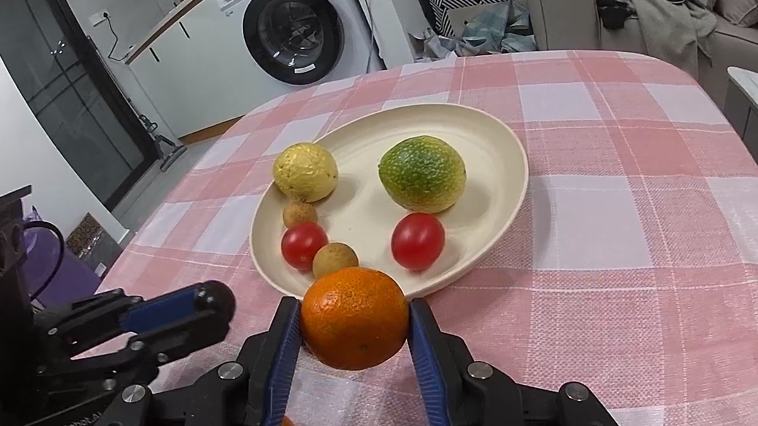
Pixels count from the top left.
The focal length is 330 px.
Is the width of the mandarin @ (x=354, y=310) above 9 centimetres? (Y/N) -> N
How wide is the yellow fruit @ (x=306, y=169), so I know how far to open the claw? In cm, please. Reply in plain English. -> The span of the yellow fruit @ (x=306, y=169) from edge to edge is 4.6 centimetres.
Give your best guess for how wide the green fruit @ (x=423, y=174) is. In cm, please. Reply in plain English. -> To fit around the green fruit @ (x=423, y=174), the fingers should spread 4.7 centimetres.
